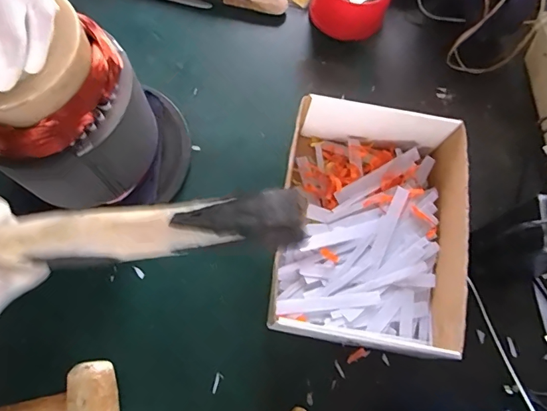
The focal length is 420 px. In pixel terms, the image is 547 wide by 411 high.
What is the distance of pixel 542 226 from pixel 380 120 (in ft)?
0.621

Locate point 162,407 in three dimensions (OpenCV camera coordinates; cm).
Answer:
(-11.1, 20.3, 42.0)

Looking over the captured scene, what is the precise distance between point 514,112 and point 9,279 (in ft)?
1.959

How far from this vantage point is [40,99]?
297 millimetres

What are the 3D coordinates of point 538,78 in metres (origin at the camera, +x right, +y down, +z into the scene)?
(0.342, -0.164, 0.572)

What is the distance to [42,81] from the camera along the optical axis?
29.1cm

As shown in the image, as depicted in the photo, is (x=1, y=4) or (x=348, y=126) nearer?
(x=1, y=4)

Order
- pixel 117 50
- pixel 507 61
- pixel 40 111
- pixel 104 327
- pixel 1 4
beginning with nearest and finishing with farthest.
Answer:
pixel 1 4
pixel 40 111
pixel 117 50
pixel 104 327
pixel 507 61

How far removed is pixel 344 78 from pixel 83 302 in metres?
0.419

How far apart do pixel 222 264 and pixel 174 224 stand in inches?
7.91

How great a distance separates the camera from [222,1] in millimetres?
590

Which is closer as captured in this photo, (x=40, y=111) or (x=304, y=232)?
(x=304, y=232)

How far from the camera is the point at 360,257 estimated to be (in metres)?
0.460

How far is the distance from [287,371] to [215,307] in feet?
0.328

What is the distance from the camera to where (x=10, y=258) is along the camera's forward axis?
264 millimetres

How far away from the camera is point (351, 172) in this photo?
19.39 inches

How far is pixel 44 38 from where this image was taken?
27.0 cm

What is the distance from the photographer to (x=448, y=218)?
1.486 ft

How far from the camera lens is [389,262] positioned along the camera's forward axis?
45.7cm

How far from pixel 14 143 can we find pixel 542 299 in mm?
544

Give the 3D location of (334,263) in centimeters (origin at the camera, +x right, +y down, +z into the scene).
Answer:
(6.3, 6.1, 45.1)

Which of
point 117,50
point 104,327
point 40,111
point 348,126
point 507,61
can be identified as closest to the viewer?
point 40,111

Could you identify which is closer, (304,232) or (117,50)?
(304,232)
